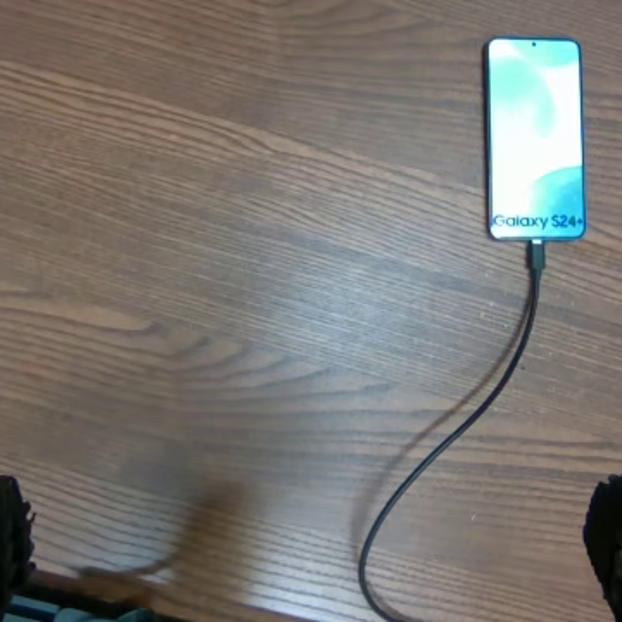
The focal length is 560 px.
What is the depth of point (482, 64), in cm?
43.6
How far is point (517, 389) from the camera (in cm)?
42.7
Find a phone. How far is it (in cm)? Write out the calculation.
Position in the image: (533, 63)
Edges: (532, 39), (538, 240)
Apparent size = √((538 − 532)² + (240 − 39)²) = 201 px
Physical size ≈ 15.5 cm
Distance from the camera = focal length × physical size ÷ apparent size = 560 × 15.5 ÷ 201 = 43.2 cm
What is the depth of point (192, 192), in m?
0.419
